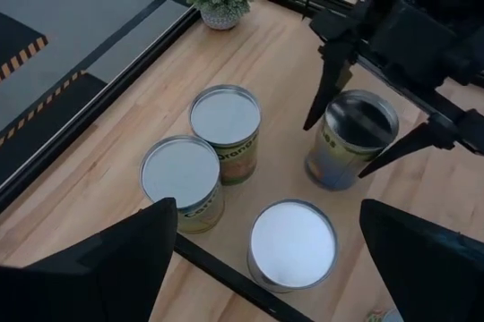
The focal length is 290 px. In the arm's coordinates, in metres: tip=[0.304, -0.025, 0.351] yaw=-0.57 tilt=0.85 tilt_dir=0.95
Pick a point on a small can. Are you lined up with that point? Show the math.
Small can: at (224, 110)
Spot straight below the gripper: (246, 280)
Gap right in the picture ~ -0.026 m
Gap up in the picture ~ 0.141 m
Picture right, in the arm's axes = (cos(yaw), sin(yaw)) = (cos(-0.57), sin(-0.57)) = (0.842, -0.540)
Picture up, in the arm's axes = (-sin(yaw), cos(yaw)) = (0.540, 0.842)
Move = gap right * picture right + gap up * picture up = -0.026 * (0.842, -0.540) + 0.141 * (0.540, 0.842) = (0.054, 0.133) m
New position = tip + move = (0.304, -0.025) + (0.054, 0.133) = (0.358, 0.108) m
Length of the move = sqrt(0.054**2 + 0.133**2) = 0.144 m
Lined up (within 0.02 m)? 0.144 >= 0.02, so no
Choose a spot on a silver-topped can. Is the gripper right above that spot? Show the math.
Silver-topped can: at (358, 130)
Spot straight below the gripper: (246, 280)
Gap right in the picture ~ 0.097 m
Gap up in the picture ~ 0.118 m
Picture right, in the arm's axes = (cos(yaw), sin(yaw)) = (cos(-0.57), sin(-0.57)) = (0.842, -0.540)
Picture up, in the arm's axes = (-sin(yaw), cos(yaw)) = (0.540, 0.842)
Move = gap right * picture right + gap up * picture up = 0.097 * (0.842, -0.540) + 0.118 * (0.540, 0.842) = (0.145, 0.047) m
New position = tip + move = (0.304, -0.025) + (0.145, 0.047) = (0.449, 0.022) m
Length of the move = sqrt(0.145**2 + 0.047**2) = 0.152 m
Lined up (within 0.02 m)? 0.152 >= 0.02, so no
